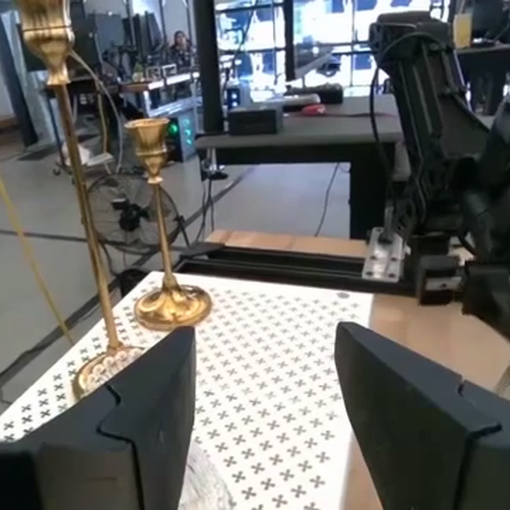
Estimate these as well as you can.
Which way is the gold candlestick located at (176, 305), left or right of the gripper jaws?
Left.
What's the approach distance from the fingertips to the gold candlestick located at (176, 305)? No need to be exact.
Roughly 25 cm.
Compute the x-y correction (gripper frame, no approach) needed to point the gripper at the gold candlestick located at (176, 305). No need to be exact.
Left: 5 cm and down: 11 cm.
